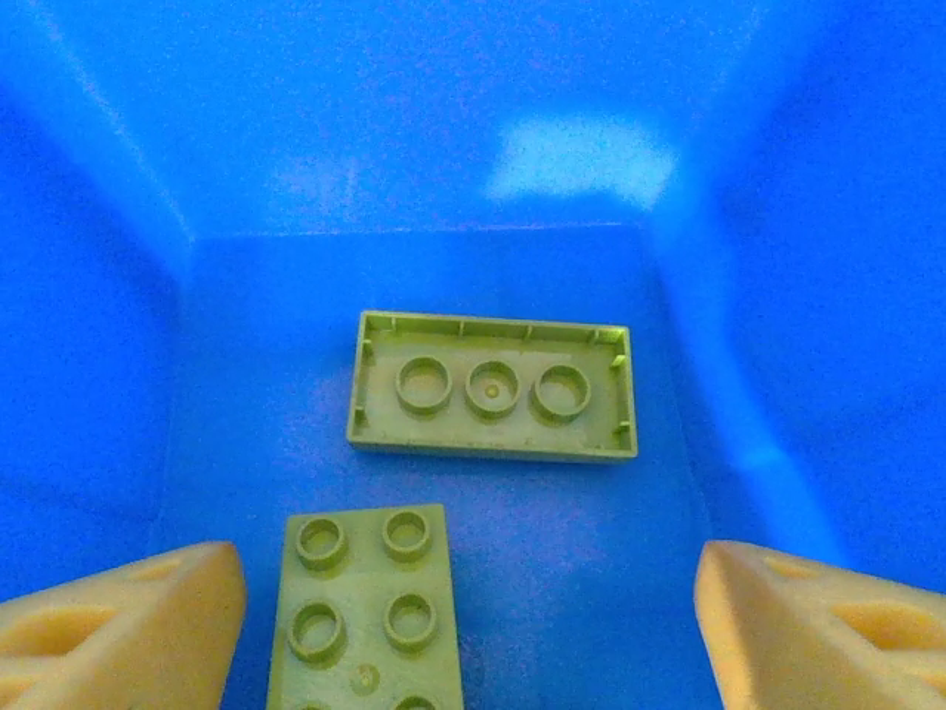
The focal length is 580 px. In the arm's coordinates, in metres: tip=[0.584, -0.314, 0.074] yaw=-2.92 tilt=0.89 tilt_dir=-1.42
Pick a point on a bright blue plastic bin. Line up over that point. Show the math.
Bright blue plastic bin: at (711, 176)
Where the gripper would land: (460, 584)
Gap right in the picture ~ 0.057 m
Gap up in the picture ~ 0.086 m
Picture right, in the arm's axes = (cos(yaw), sin(yaw)) = (cos(-2.92), sin(-2.92)) = (-0.976, -0.220)
Picture up, in the arm's axes = (-sin(yaw), cos(yaw)) = (0.220, -0.976)
Move = gap right * picture right + gap up * picture up = 0.057 * (-0.976, -0.220) + 0.086 * (0.220, -0.976) = (-0.037, -0.096) m
New position = tip + move = (0.584, -0.314) + (-0.037, -0.096) = (0.547, -0.410) m
Distance to move = sqrt((-0.037)**2 + (-0.096)**2) = 0.103 m
Lined up before the move (within 0.02 m)? 0.103 >= 0.02, so no
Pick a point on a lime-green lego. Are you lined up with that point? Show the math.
Lime-green lego: at (365, 624)
Where the gripper would land: (460, 584)
Gap right in the picture ~ -0.018 m
Gap up in the picture ~ -0.007 m
Picture right, in the arm's axes = (cos(yaw), sin(yaw)) = (cos(-2.92), sin(-2.92)) = (-0.976, -0.220)
Picture up, in the arm's axes = (-sin(yaw), cos(yaw)) = (0.220, -0.976)
Move = gap right * picture right + gap up * picture up = -0.018 * (-0.976, -0.220) + (-0.007) * (0.220, -0.976) = (0.016, 0.011) m
New position = tip + move = (0.584, -0.314) + (0.016, 0.011) = (0.600, -0.303) m
Distance to move = sqrt(0.016**2 + 0.011**2) = 0.019 m
Lined up (within 0.02 m)? 0.019 < 0.02, so yes
